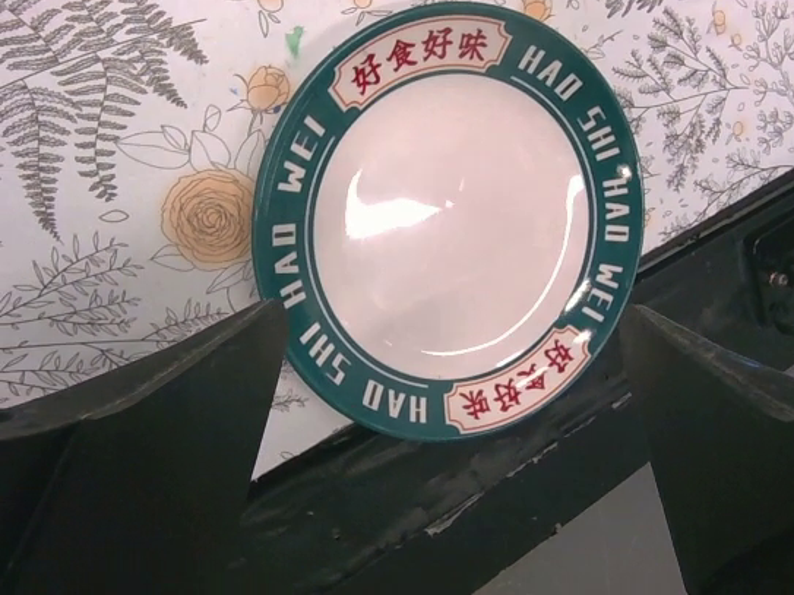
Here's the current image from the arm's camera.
I need to know whether the plate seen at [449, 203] is less than 2.6 inches from the hand's fingertips. True or false? Answer: False.
